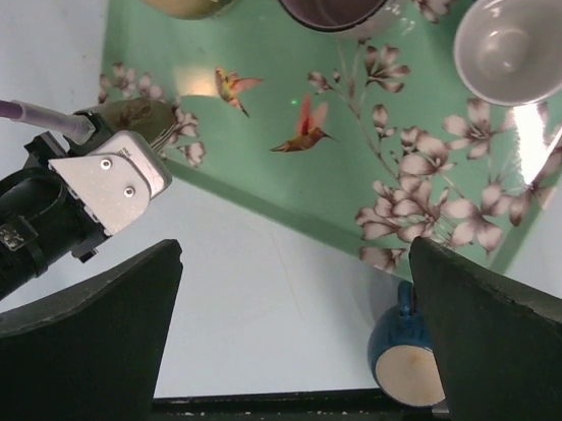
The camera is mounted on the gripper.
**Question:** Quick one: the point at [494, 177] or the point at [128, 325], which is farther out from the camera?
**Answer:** The point at [494, 177]

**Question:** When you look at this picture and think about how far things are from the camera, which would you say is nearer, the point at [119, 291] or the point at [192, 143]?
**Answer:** The point at [119, 291]

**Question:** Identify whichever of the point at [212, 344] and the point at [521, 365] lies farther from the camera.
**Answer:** The point at [212, 344]

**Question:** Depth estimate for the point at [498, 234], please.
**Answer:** About 332 mm

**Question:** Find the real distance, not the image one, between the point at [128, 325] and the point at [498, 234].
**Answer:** About 320 mm

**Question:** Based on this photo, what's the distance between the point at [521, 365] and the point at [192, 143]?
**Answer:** About 395 mm

